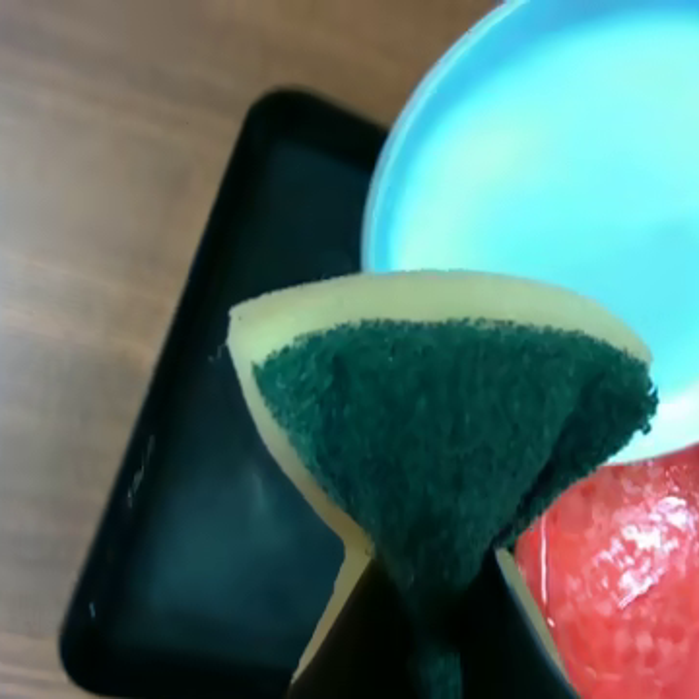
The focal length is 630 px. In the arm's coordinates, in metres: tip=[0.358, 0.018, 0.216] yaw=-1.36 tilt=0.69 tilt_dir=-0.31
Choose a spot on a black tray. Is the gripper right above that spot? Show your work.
Black tray: pixel (175, 544)
Where the gripper would land: (257, 473)
Offset right in the image ≈ -0.035 m
Offset up in the image ≈ -0.031 m
Image right, in the arm's axes = (cos(yaw), sin(yaw)) = (cos(-1.36), sin(-1.36)) = (0.209, -0.978)
Image up, in the arm's axes = (-sin(yaw), cos(yaw)) = (0.978, 0.209)
Move = offset right · image right + offset up · image up = -0.035 · (0.209, -0.978) + (-0.031) · (0.978, 0.209) = (-0.038, 0.028) m
New position = tip + move = (0.358, 0.018) + (-0.038, 0.028) = (0.320, 0.046) m
Distance to move = √((-0.038)² + 0.028²) = 0.047 m
Lined up (within 0.02 m)? 0.047 ≥ 0.02, so no
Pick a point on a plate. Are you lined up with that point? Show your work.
Plate: pixel (651, 195)
Where the gripper would land: (257, 473)
Offset right in the image ≈ 0.113 m
Offset up in the image ≈ 0.105 m
Image right, in the arm's axes = (cos(yaw), sin(yaw)) = (cos(-1.36), sin(-1.36)) = (0.209, -0.978)
Image up, in the arm's axes = (-sin(yaw), cos(yaw)) = (0.978, 0.209)
Move = offset right · image right + offset up · image up = 0.113 · (0.209, -0.978) + 0.105 · (0.978, 0.209) = (0.126, -0.089) m
New position = tip + move = (0.358, 0.018) + (0.126, -0.089) = (0.484, -0.071) m
Distance to move = √(0.126² + (-0.089)²) = 0.154 m
Lined up (within 0.02 m)? 0.154 ≥ 0.02, so no
